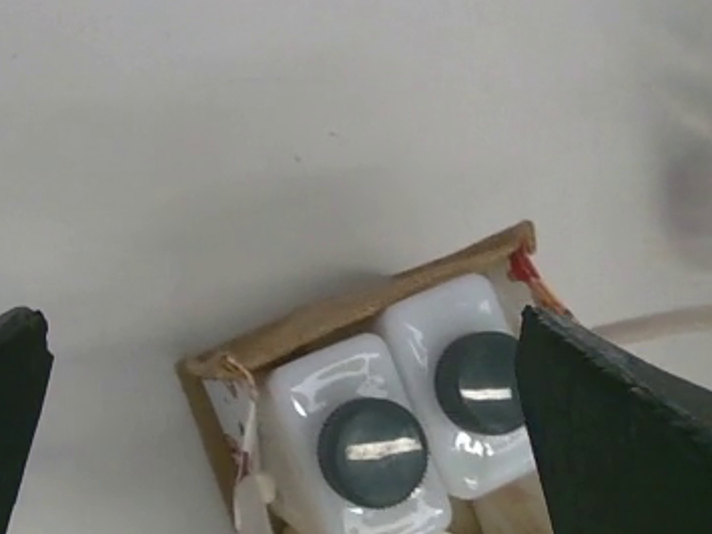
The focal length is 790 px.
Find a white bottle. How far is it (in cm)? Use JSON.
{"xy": [450, 344], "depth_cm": 28.3}
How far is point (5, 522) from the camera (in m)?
0.129
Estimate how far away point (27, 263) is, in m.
0.420
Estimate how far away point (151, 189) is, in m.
0.441
